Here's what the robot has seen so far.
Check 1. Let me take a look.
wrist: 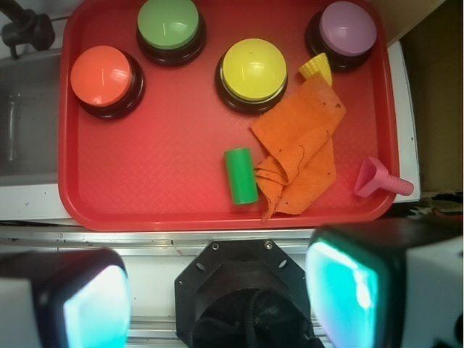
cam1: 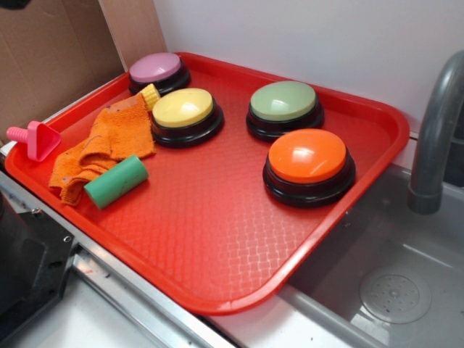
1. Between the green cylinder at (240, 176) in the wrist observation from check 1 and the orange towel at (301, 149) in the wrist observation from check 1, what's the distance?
Straight line: 7 centimeters.
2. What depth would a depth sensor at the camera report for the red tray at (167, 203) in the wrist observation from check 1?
It's 28 centimeters away.
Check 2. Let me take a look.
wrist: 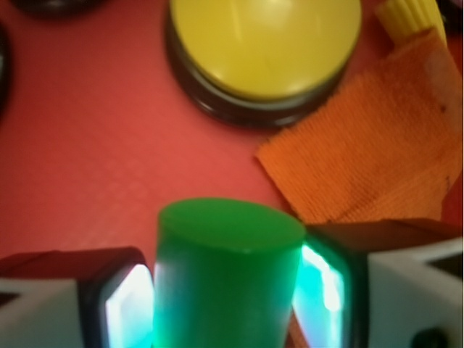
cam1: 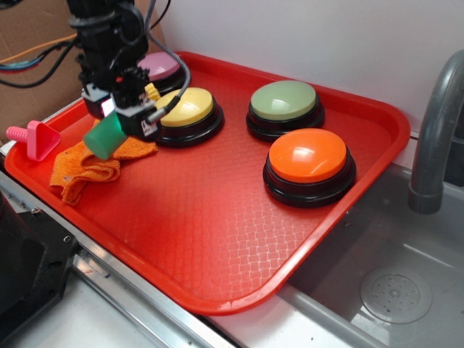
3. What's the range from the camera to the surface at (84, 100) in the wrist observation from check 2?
About 12 centimeters from the camera.
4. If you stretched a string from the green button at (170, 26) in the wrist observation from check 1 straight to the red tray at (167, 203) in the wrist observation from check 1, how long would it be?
Just about 20 centimeters.
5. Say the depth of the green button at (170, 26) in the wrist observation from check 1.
Approximately 25 centimeters.
